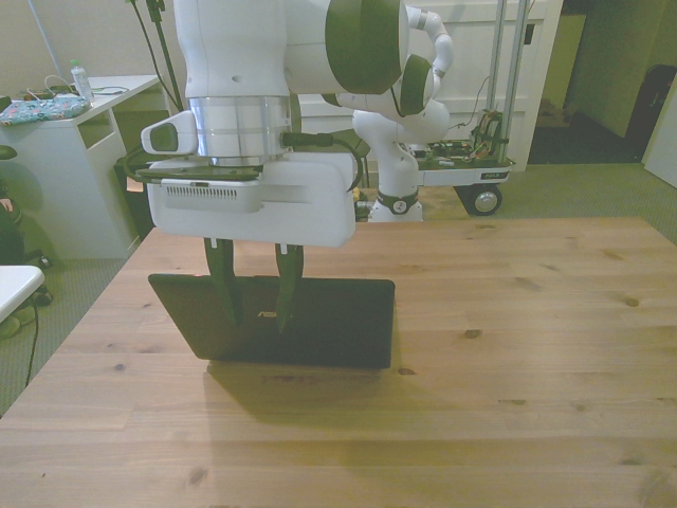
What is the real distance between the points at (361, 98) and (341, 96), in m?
0.039
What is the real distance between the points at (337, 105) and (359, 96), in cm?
6.0
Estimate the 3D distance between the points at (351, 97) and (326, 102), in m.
0.060
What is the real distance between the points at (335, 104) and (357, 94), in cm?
5.5
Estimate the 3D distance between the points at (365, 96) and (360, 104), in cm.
2.2
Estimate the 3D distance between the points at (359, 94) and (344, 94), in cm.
2.9
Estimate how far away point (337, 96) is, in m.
0.761
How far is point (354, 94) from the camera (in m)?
0.744
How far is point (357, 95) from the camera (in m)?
0.744
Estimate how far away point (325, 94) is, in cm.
76.8
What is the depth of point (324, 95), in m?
0.771
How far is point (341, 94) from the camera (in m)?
0.755
